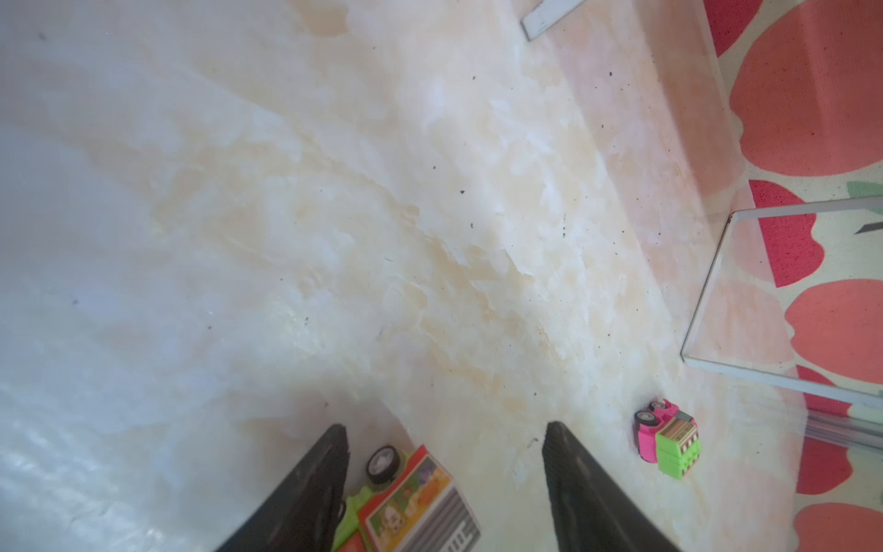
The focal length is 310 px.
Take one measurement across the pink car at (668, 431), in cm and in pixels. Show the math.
Actual span: about 4.5 cm
Edge pixels: (647, 461), (683, 412)
Apparent span = sqrt((683 - 647)^2 + (461 - 412)^2) = 61 px
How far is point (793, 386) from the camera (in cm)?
21.8
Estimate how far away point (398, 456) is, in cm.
13.0
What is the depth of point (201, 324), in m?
0.097
